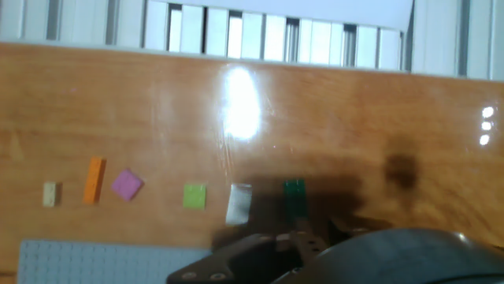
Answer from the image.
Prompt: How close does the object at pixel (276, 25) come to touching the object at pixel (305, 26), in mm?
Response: 11

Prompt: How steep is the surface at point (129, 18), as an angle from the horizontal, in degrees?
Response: 2

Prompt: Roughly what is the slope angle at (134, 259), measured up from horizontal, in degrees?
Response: 0

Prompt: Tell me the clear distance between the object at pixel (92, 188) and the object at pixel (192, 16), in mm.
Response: 99

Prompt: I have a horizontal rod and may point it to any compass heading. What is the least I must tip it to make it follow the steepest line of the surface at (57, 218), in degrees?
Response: 0

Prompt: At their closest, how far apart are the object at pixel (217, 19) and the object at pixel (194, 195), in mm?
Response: 100

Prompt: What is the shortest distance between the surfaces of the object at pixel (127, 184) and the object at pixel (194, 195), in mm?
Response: 30

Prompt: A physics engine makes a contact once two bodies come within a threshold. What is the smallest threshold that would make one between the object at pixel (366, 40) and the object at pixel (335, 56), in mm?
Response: 10

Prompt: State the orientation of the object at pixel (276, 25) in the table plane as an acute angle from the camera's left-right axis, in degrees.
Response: 85

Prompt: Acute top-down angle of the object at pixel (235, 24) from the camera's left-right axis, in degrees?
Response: 90

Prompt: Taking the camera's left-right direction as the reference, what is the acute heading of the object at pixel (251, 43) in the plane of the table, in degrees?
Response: 87

